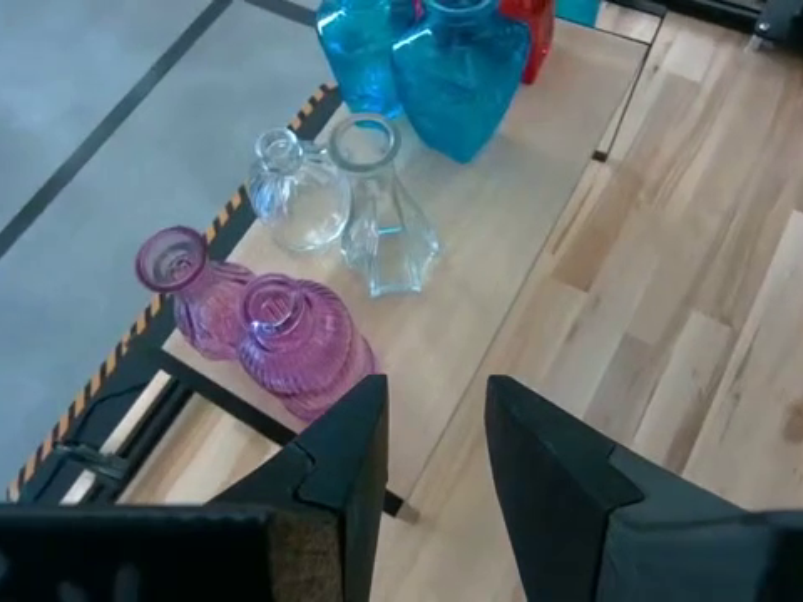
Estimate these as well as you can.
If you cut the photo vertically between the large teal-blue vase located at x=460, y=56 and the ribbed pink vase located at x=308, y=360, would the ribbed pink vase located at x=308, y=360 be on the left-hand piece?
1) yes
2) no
1
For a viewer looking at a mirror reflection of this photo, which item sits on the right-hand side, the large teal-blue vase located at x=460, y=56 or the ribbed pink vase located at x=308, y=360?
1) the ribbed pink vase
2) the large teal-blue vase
1
